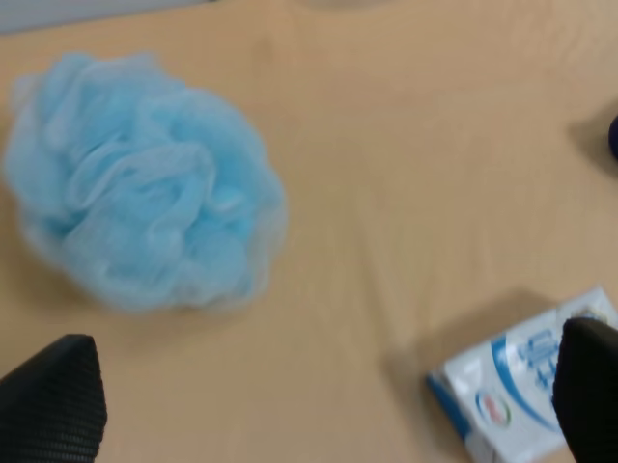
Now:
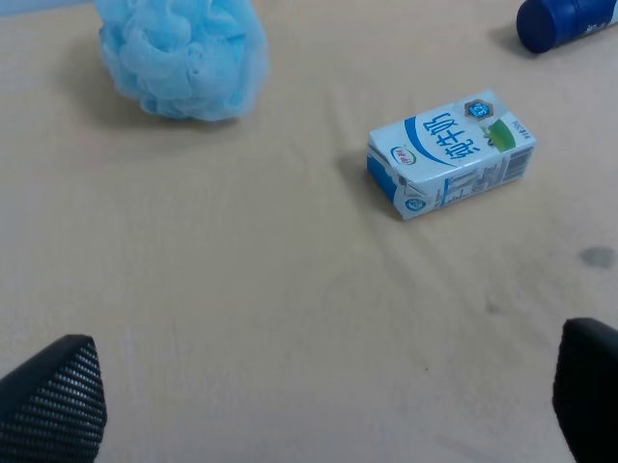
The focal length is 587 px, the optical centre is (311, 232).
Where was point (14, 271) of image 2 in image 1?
out of view
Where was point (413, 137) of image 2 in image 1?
[505, 374]
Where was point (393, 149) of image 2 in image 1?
[478, 396]
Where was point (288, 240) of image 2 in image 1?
out of view
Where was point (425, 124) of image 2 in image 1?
[519, 350]
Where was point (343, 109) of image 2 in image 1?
[383, 264]
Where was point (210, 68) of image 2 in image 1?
[214, 275]
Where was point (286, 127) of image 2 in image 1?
[307, 298]
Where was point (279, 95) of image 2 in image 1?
[293, 235]
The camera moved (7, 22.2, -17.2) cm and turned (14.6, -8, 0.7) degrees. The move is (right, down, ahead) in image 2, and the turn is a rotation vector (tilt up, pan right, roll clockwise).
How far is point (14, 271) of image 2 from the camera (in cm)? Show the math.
In image 1: out of view, so can't triangulate
Depth by eye ~ 43.4 cm
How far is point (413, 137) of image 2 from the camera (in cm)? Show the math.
In image 1: (505, 374)
Lens distortion: small
Corrected for the turn = (505, 374) rotated by (-14.6, 8, -0.7) degrees = (631, 559)
Disparity in y = 559 - 137 = 422 px
Pixels from centre = 559 - 232 = 327 px
Depth = (focal length * move down - pixels from centre * move ahead) / disparity = (587 * 22.2 - 327 * (-17.2)) / 422 = (13031.4 - (-5624.4)) / 422 = 18655.8 / 422 = 44.2 cm
